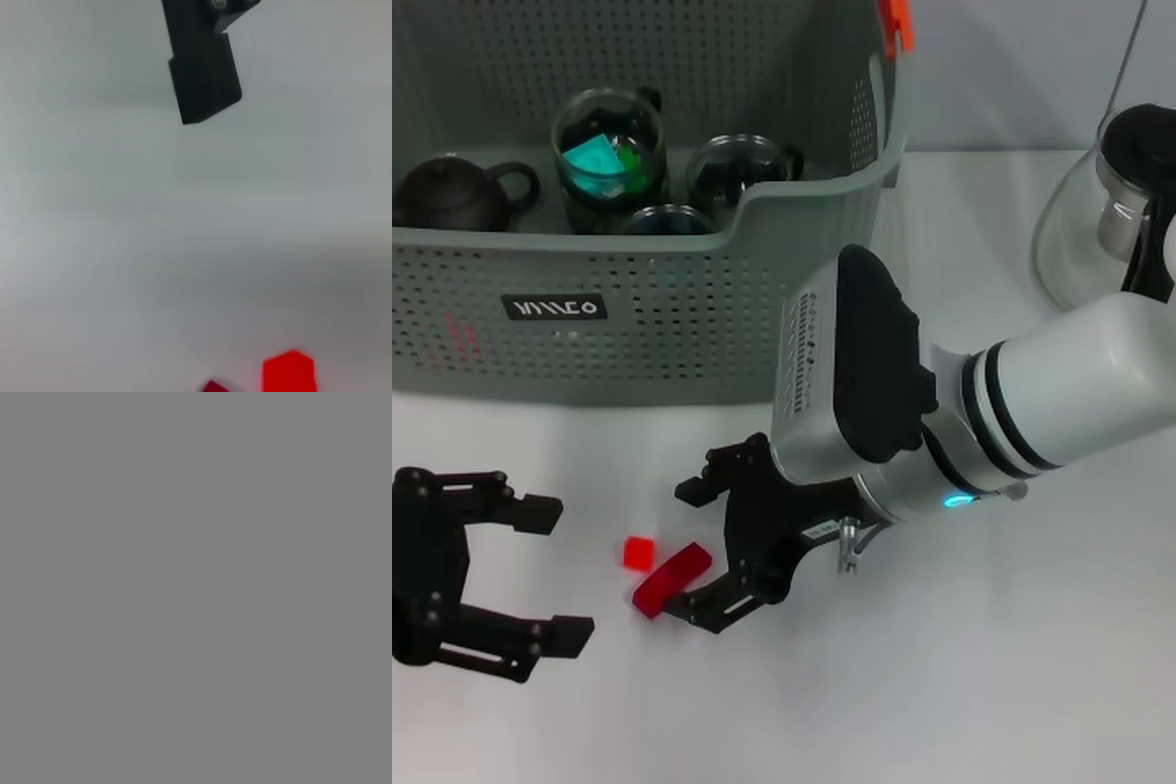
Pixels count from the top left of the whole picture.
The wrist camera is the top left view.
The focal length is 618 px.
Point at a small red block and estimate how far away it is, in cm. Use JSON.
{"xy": [287, 374], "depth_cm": 22.0}
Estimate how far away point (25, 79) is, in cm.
33.5
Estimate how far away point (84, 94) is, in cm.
32.7
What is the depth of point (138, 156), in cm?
29.5
